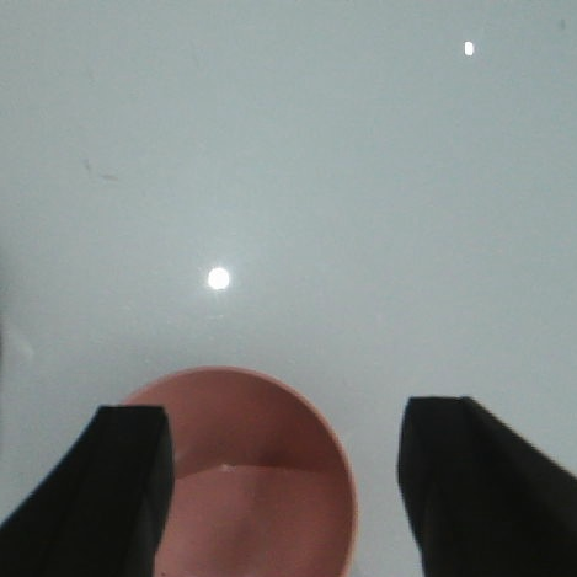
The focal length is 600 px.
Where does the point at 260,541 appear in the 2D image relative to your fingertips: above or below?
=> below
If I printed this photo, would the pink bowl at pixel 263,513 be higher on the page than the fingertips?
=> no
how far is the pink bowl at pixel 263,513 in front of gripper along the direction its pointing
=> 158 millimeters
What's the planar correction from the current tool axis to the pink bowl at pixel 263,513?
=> left by 8 millimeters, down by 155 millimeters
